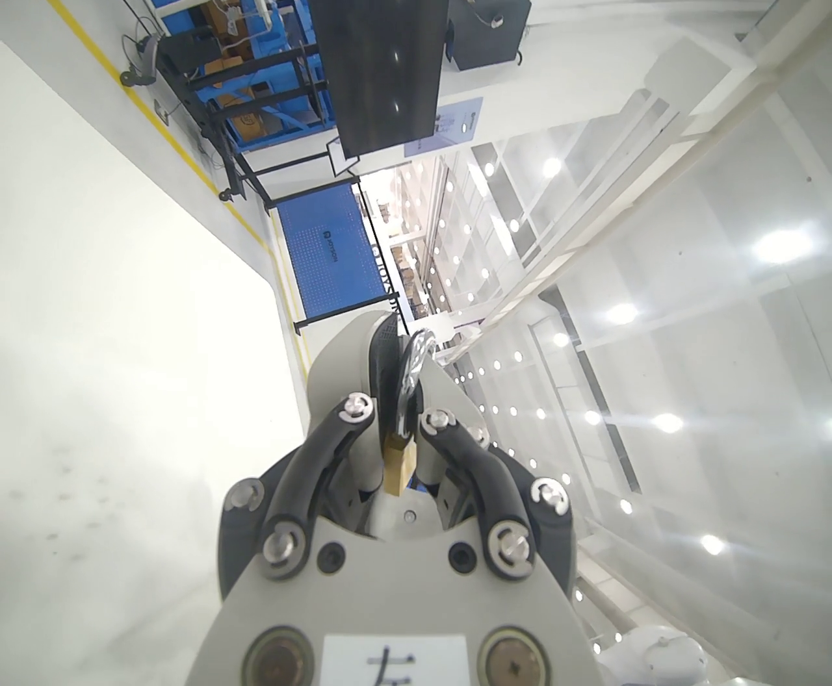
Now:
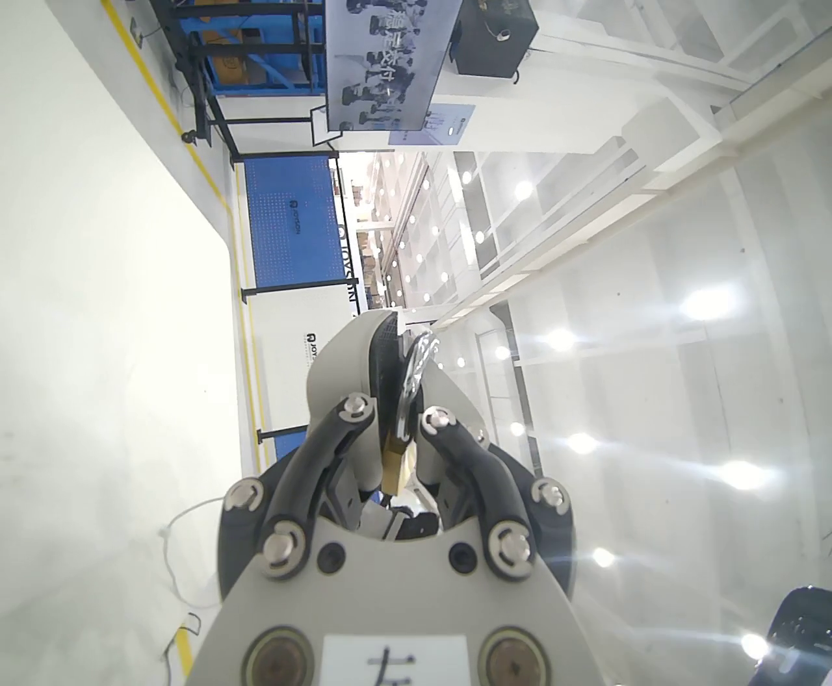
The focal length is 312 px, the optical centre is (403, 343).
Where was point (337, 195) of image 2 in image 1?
[365, 217]
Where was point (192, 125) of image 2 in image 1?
[226, 184]
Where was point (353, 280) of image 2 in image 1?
[394, 295]
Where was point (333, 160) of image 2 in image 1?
[355, 185]
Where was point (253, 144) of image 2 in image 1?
[281, 188]
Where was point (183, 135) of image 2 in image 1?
[220, 195]
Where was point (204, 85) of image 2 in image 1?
[229, 145]
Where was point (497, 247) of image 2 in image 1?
[535, 231]
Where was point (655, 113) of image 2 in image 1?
[676, 56]
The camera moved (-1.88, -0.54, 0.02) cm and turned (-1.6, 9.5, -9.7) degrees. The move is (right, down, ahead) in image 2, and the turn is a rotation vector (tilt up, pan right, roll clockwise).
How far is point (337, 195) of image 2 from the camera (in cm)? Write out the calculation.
Match in image 1: (365, 217)
Lens distortion: small
With the camera's turn undone = (365, 217) rotated by (1.6, -9.5, 9.7) degrees = (334, 194)
Shift in x = 334 − 337 = -3 px, too small to triangulate
Depth ≈ 336.3 cm
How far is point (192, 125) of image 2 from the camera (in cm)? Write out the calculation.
Match in image 1: (226, 184)
Lens distortion: too large to triangulate
Depth ≈ 216.2 cm
